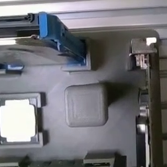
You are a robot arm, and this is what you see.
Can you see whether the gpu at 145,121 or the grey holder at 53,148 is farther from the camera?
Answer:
The grey holder.
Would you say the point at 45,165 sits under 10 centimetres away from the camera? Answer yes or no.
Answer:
No
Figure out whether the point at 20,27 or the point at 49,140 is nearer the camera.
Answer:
The point at 20,27 is closer.
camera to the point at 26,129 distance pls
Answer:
About 32.6 centimetres.
